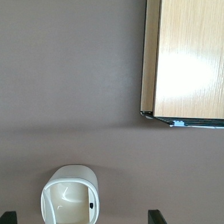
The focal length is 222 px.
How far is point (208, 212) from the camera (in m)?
0.632
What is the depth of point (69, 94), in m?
0.581
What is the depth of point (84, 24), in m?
0.552
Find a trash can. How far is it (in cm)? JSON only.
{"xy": [73, 203], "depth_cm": 61.7}
